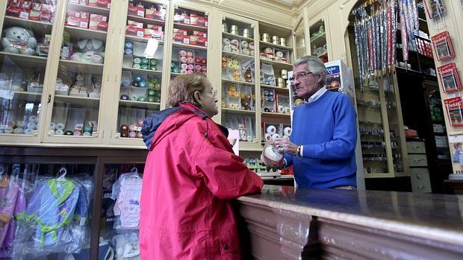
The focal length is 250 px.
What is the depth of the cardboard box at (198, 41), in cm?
279.5
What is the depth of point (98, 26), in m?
2.43
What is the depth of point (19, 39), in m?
2.14
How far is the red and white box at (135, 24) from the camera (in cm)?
259.4
